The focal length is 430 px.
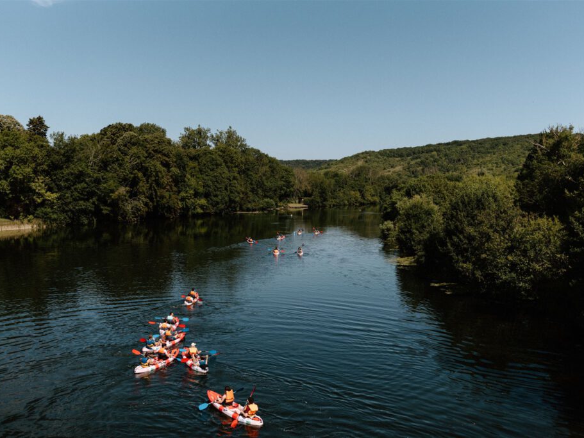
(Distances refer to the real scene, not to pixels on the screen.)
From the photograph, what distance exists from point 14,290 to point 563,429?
157 ft

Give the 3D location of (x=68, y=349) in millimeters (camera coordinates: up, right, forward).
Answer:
(-9090, -15546, 29384)

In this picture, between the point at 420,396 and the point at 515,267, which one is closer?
the point at 420,396

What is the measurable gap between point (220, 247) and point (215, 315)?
39.5 m

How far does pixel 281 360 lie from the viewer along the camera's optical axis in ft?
94.8

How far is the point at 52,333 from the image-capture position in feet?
106

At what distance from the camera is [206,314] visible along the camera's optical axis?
39281 millimetres

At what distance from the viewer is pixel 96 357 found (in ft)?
92.7

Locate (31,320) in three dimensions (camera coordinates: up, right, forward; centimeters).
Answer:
(-844, -2153, 3491)

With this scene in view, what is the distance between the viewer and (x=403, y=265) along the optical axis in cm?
6434

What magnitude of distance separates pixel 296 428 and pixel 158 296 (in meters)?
27.0

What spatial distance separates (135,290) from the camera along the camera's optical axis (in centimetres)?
4569

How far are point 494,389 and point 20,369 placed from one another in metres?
29.2

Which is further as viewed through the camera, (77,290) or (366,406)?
(77,290)

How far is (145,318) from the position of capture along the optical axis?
122 feet

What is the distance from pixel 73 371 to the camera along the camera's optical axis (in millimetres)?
26075

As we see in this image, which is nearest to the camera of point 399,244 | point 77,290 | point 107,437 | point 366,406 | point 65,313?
point 107,437

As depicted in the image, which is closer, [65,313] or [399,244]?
[65,313]

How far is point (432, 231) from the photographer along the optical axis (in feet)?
194

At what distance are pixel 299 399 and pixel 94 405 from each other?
1101 cm

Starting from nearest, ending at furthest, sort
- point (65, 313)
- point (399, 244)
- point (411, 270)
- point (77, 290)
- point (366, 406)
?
point (366, 406), point (65, 313), point (77, 290), point (411, 270), point (399, 244)

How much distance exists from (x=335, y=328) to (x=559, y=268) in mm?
19319

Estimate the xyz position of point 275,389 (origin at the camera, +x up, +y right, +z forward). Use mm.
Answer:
(-9929, -941, 24920)
